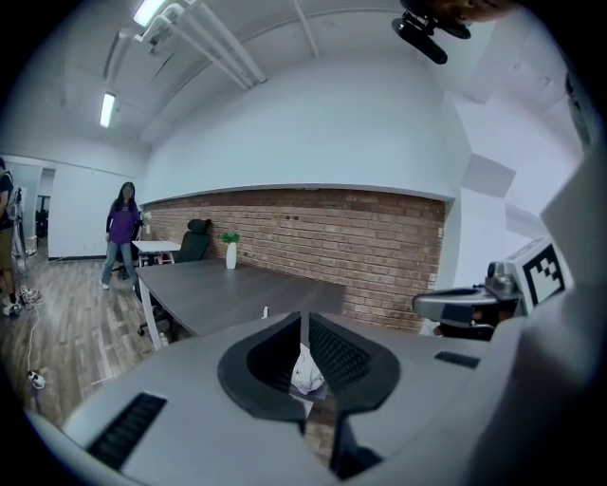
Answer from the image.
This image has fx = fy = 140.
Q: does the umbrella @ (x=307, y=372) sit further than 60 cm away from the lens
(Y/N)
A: N
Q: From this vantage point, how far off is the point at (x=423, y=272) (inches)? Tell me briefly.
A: The point at (x=423, y=272) sits 31.4 in from the camera.
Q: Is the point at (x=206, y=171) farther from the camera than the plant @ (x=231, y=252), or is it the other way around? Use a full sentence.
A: As for the point at (x=206, y=171) and the plant @ (x=231, y=252), the farther away is the point at (x=206, y=171).
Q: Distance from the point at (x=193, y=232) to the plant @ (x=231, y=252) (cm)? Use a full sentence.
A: The straight-line distance between the plant @ (x=231, y=252) and the point at (x=193, y=232) is 77.4 cm.
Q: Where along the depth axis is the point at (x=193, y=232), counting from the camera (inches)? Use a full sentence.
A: The estimated depth of the point at (x=193, y=232) from the camera is 53.3 in.
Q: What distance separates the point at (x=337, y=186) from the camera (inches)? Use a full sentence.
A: In camera coordinates, the point at (x=337, y=186) has a depth of 35.6 in.
